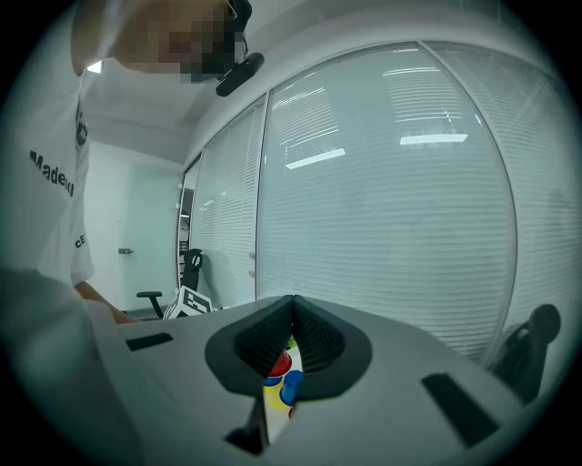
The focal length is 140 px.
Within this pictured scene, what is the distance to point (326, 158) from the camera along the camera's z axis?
519mm

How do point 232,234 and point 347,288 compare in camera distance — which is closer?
point 347,288

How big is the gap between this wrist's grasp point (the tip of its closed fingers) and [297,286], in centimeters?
48.5

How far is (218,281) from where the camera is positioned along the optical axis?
903 millimetres

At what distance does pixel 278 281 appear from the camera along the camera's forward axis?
60.9 centimetres

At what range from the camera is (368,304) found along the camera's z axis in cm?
40.3

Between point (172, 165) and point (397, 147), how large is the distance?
2768mm

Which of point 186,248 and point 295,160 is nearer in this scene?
point 295,160

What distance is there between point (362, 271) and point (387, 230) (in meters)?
0.159

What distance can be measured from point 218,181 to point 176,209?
144.4 centimetres

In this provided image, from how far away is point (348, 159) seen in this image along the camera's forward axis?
466mm

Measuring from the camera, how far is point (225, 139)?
3.467ft

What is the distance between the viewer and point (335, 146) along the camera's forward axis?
498 mm

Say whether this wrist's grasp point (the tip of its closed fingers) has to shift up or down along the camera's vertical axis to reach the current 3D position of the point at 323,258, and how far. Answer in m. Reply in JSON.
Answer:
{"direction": "down", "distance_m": 0.051}

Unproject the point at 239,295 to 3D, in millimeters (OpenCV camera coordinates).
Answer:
(-313, 385, 754)

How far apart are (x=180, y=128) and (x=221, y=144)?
1810 millimetres

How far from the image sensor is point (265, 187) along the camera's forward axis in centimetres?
69.7

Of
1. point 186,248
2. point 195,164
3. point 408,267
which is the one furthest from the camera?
point 186,248

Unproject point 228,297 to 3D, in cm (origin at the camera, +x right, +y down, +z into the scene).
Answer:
(-42.2, 44.1, 82.3)

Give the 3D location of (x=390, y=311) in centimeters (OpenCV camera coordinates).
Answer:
(32.8, 26.7, 35.9)

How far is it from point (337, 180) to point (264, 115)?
763 mm

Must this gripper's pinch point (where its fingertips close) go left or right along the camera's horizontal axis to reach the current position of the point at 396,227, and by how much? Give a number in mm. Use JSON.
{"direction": "right", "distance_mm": 339}

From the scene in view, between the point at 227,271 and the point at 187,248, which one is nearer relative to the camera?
the point at 227,271

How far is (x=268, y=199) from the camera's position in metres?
0.675

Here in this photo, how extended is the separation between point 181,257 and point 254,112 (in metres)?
2.149

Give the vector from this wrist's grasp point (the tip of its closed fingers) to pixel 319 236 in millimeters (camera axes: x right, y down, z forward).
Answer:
(114, -34, 412)

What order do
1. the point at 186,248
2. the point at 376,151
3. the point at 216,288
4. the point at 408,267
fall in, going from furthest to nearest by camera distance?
the point at 186,248
the point at 216,288
the point at 376,151
the point at 408,267
